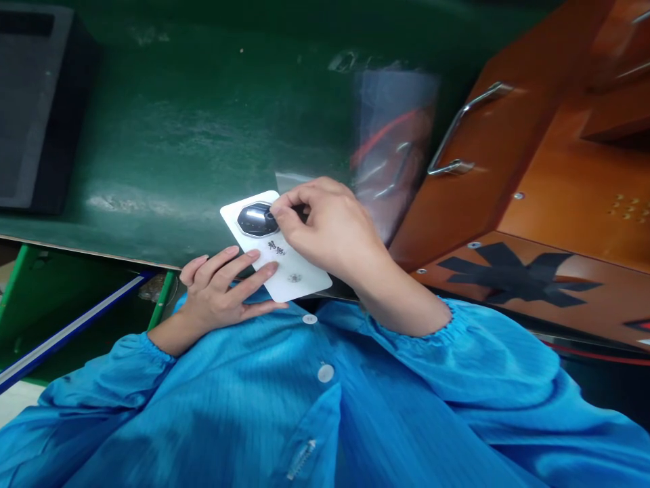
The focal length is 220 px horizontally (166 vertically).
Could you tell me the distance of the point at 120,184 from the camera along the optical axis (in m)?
0.187

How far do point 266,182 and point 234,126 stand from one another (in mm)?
99

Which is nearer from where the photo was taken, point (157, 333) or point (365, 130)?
point (157, 333)

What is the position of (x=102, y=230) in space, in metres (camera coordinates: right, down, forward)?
(-0.248, -0.022, 0.177)

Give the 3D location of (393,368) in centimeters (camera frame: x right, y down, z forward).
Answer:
(6.6, 17.9, 28.4)

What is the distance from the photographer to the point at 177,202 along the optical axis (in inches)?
8.37

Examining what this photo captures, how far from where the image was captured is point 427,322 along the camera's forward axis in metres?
0.217

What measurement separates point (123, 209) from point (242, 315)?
226mm

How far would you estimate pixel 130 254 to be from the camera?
0.191m

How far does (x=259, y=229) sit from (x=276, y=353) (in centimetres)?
18.1

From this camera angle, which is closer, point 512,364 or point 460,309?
point 512,364

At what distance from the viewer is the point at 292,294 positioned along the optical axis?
0.874ft

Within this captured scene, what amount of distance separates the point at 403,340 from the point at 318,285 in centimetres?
9.5

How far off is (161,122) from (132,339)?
38.4 cm

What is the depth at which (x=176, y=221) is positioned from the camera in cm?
21.1

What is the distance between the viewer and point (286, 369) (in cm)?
22.4

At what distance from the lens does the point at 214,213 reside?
0.229 m

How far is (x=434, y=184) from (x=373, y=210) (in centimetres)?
7.0

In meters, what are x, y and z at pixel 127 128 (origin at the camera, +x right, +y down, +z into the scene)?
(-0.223, -0.189, 0.195)

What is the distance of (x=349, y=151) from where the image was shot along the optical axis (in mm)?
297
